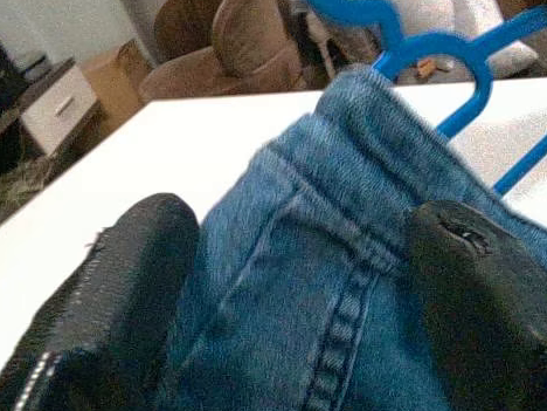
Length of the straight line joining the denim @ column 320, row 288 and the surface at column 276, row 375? 2.1 cm
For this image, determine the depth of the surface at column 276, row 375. 10.6 cm
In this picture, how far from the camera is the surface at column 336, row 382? 10.9 cm
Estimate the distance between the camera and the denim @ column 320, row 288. 11.1 cm
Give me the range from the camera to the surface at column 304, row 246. 10.9 cm
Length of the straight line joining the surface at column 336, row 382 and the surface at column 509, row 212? 6.5 cm
